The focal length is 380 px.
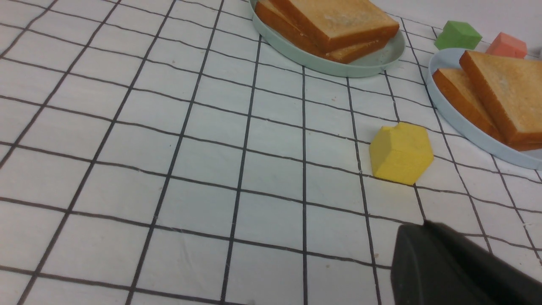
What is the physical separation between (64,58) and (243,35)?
0.169 metres

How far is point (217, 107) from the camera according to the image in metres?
0.302

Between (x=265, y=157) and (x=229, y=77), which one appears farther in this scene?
(x=229, y=77)

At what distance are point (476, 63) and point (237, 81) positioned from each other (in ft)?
0.810

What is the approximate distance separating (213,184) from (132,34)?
0.178 metres

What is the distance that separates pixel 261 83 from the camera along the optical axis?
13.54 inches

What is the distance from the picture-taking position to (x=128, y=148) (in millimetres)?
251

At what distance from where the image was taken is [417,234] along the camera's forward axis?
10.6 centimetres

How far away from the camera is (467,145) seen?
1.213ft

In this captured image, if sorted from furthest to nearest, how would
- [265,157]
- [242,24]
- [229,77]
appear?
[242,24]
[229,77]
[265,157]

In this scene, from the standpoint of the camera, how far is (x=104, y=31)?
33.2cm

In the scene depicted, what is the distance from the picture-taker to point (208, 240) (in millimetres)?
217

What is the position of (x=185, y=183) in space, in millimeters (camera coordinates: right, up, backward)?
(-55, -17, -241)

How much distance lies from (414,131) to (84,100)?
24.6 cm

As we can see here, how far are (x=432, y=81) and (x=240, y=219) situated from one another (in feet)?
0.938

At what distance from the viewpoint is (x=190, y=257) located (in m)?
0.206

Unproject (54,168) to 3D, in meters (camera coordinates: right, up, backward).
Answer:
(-0.128, -0.007, -0.226)

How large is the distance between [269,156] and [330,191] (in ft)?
0.167

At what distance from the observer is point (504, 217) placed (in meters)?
0.311

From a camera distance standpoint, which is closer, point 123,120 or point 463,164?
point 123,120

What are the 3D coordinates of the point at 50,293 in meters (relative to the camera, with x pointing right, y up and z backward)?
(-0.102, -0.062, -0.176)

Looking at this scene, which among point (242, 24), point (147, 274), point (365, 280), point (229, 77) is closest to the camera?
point (147, 274)

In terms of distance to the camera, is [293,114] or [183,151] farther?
[293,114]
